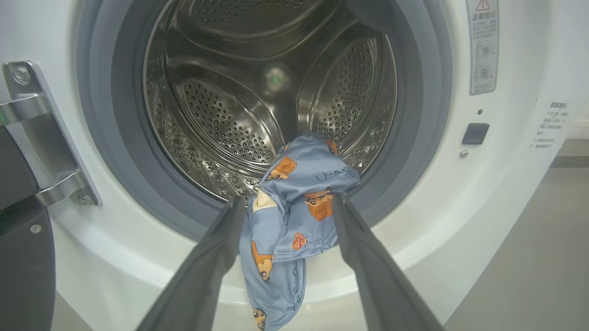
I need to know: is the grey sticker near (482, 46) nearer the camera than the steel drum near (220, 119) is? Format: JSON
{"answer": true}
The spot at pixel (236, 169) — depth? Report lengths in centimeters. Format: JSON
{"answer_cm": 59.7}
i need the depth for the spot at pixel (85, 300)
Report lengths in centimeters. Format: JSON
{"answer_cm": 30.2}
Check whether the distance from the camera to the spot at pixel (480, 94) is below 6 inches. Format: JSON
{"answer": false}
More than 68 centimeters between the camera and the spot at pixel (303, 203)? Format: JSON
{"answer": false}
